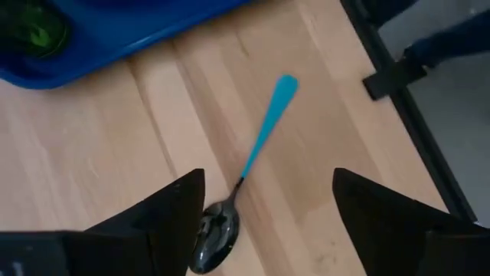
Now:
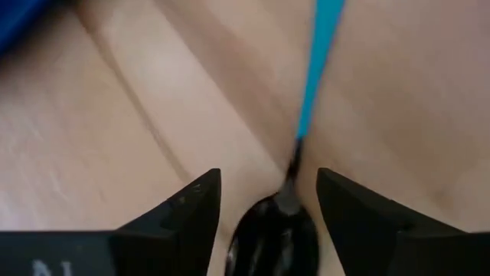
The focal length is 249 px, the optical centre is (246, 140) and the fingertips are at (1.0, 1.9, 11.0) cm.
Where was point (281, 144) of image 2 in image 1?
[232, 177]
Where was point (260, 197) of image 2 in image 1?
[216, 200]
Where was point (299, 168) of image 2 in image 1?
[238, 191]
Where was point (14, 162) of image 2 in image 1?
[64, 146]
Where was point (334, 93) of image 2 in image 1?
[266, 157]
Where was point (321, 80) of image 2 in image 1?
[260, 149]
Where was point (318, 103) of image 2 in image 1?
[255, 161]
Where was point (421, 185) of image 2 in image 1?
[292, 212]
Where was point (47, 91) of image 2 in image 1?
[99, 108]
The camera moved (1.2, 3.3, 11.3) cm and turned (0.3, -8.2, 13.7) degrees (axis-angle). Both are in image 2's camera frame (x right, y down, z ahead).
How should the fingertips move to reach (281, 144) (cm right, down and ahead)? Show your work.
Match in image 1: (232, 177)
Lens distortion: small
Corrected for the turn = (232, 177) rotated by (-0.3, 8.2, -13.7) degrees = (277, 177)
Shift in y = 177 - 144 = 33 px
Pixels from centre = 177 - 140 = 37 px
Depth = (focal length · move down - pixels from centre · move ahead) / shift = (249 · 3.3 - 37 · 11.3) / 33 = (821.7 - 418.1) / 33 = 403.6 / 33 = 12.2 cm
Right of the camera = (x - centre x) · depth / focal length = (281 - 246) · 12.2 / 249 = 1.7 cm
Down from the camera = (y - centre y) · depth / focal length = (144 - 140) · 12.2 / 249 = 0.2 cm
From the fingertips = (right, down, depth) - fingertips = (1.7, 0.2, 12.2) - (1.0, 1.9, 11.0) = (0.7, -1.7, 1.2) cm
Would closing now pinch that exact spot? no
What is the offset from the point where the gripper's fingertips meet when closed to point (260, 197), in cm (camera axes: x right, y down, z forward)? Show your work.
Match in image 1: (216, 200)
Lens distortion: small
Corrected for the turn = (216, 200) rotated by (-0.3, 8.2, -13.7) degrees = (267, 202)
Shift in x = 267 - 260 = 7 px, too small to triangulate
Estimated depth ≈ 12.5 cm
Right of the camera = (x - centre x) · depth / focal length = (260 - 246) · 12.5 / 249 = 0.7 cm
Down from the camera = (y - centre y) · depth / focal length = (197 - 140) · 12.5 / 249 = 2.9 cm
From the fingertips = (right, down, depth) - fingertips = (0.7, 2.9, 12.5) - (1.0, 1.9, 11.0) = (-0.3, 1.0, 1.5) cm
Would closing now pinch that exact spot? maybe
